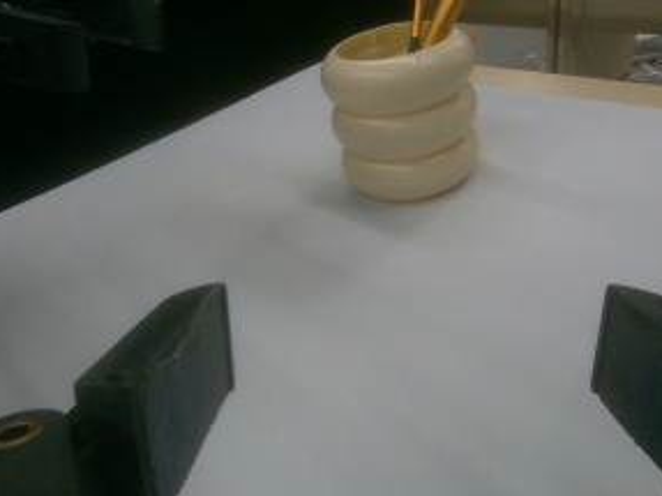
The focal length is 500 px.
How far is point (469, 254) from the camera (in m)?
0.299
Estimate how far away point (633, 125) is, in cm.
38.4
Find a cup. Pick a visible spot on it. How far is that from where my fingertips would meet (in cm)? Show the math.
Where the fingertips would meet: pixel (405, 315), depth ≈ 11.2 cm
Cup: pixel (402, 95), depth ≈ 30.0 cm
Ahead = object depth - fingertip depth = 30.0 - 11.2 = 18.8 cm
Right of the fingertips ≈ 1.4 cm
Down from the fingertips ≈ -11.8 cm
Straight-line distance = sqrt(ahead^2 + right^2 + down^2) = sqrt(18.8^2 + 1.4^2 + (-11.8)^2) = 22.2 cm
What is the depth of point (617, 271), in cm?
26.6
